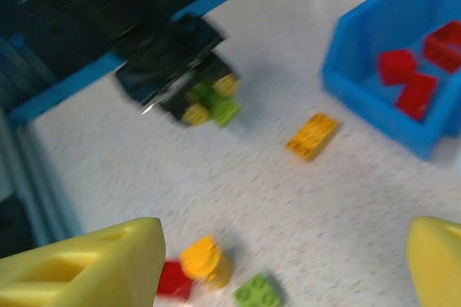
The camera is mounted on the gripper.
1. I'm wondering whether the yellow brick at pixel (312, 135) is less wide than 70mm.
Yes.
2. Based on this photo, what's the distance between the yellow brick at pixel (312, 135) and the yellow cylinder at pixel (207, 260)? Answer in a sentence.
That's roughly 175mm.
3. Hey, which is nearer the camera, the yellow cylinder at pixel (207, 260) or the yellow brick at pixel (312, 135)? Tell me briefly.
The yellow cylinder, it seems.
